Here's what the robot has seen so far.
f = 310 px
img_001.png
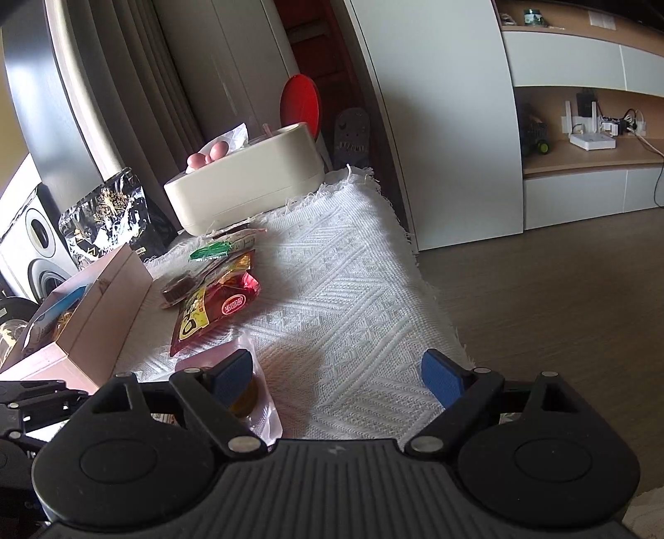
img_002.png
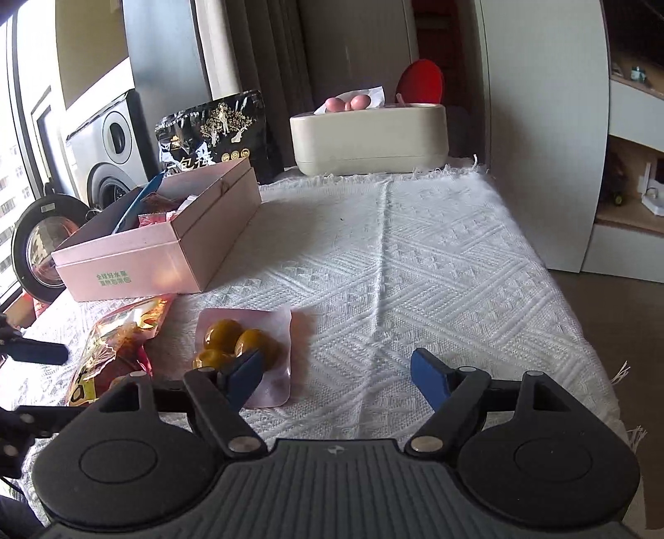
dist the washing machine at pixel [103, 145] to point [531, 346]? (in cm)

around 121.4 cm

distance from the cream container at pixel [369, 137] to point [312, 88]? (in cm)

around 52.6 cm

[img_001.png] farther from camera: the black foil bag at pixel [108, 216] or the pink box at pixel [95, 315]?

the black foil bag

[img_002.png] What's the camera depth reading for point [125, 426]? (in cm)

around 5.2 cm

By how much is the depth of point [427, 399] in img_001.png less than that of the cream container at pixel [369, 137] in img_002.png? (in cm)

26.6 cm

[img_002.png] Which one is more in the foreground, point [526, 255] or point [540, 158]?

point [526, 255]

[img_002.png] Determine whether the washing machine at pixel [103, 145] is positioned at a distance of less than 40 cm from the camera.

nope

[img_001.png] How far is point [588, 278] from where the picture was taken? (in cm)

around 76.9 cm

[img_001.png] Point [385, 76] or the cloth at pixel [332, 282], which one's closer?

the cloth at pixel [332, 282]

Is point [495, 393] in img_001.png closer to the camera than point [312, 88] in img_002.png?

yep

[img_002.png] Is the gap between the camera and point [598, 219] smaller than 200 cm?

yep

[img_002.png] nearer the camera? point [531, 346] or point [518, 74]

point [531, 346]

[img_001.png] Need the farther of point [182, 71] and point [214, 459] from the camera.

point [182, 71]

